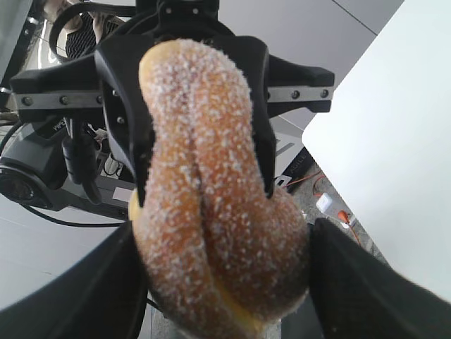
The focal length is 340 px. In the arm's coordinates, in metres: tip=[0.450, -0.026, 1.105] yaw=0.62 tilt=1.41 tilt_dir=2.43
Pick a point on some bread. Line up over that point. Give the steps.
Bread: at (211, 211)
Spot straight below the gripper: right of the picture
Gap right in the picture ≈ 0.027 m, after correcting for the viewing angle (in raw pixels, the point is left of the landing spot)
Gap up in the picture ≈ -0.022 m
Picture right, in the arm's axes = (cos(yaw), sin(yaw)) = (cos(0.62), sin(0.62)) = (0.814, 0.581)
Picture up, in the arm's axes = (-sin(yaw), cos(yaw)) = (-0.581, 0.814)
Move = gap right × picture right + gap up × picture up = 0.027 × (0.814, 0.581) + (-0.022) × (-0.581, 0.814) = (0.035, -0.002) m
Goal = tip + move = (0.450, -0.026) + (0.035, -0.002) = (0.485, -0.028) m
Length of the move = √(0.035² + (-0.002)²) = 0.035 m
Lined up before moving (within 0.02 m)? 0.035 ≥ 0.02, so no
